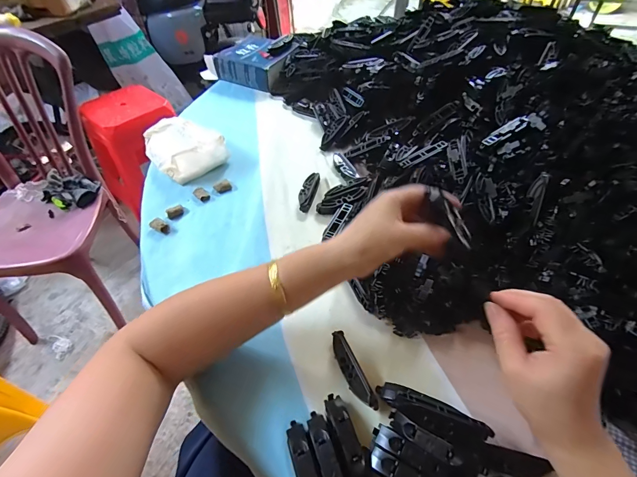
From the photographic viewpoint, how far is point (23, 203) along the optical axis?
1.183m

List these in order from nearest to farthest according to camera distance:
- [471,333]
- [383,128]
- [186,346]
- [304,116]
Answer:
1. [186,346]
2. [471,333]
3. [383,128]
4. [304,116]

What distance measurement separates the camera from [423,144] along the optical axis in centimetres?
52.8

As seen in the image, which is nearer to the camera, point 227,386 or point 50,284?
point 227,386

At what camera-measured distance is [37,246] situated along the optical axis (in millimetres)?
1050

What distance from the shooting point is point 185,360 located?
1.013ft

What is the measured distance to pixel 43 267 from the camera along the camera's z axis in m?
1.012

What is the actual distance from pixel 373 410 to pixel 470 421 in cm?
8.2

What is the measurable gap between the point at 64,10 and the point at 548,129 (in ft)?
5.976

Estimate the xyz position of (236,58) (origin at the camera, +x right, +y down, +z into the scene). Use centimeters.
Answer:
(-17.6, -38.8, 74.8)

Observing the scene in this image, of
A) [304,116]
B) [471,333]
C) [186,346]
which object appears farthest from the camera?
[304,116]

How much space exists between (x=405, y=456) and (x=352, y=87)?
583 mm

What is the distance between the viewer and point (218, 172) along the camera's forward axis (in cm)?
56.2

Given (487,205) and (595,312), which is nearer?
(595,312)

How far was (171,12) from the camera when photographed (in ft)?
7.038

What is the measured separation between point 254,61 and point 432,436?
2.377 ft

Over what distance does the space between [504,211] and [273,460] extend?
14.14 inches

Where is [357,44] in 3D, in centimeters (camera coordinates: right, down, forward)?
(7.6, -37.9, 67.5)

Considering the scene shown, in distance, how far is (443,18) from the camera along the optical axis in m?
0.591

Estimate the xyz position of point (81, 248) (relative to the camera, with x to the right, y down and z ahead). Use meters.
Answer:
(-0.719, 0.031, 1.053)

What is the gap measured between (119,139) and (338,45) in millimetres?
1087

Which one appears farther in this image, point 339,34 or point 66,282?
point 66,282

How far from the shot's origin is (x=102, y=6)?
154.0 cm
